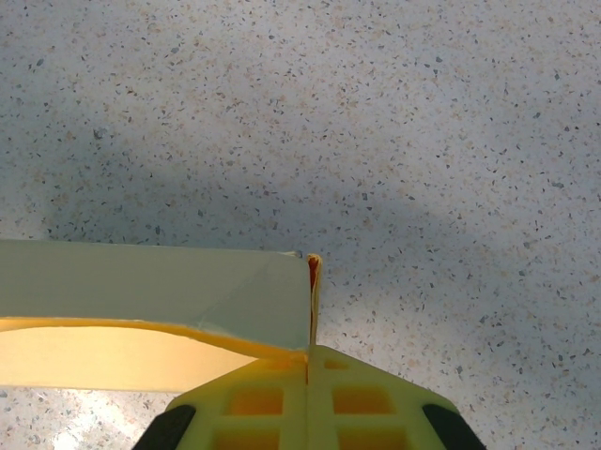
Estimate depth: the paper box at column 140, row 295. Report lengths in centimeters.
8.9
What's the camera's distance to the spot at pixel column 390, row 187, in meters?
0.223
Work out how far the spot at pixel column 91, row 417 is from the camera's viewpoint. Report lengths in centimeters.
19.6
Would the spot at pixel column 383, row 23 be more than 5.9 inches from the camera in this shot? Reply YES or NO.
YES.
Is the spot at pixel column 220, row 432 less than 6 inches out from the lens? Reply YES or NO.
YES.
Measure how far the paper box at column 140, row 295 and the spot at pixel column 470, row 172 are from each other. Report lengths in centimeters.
20.4
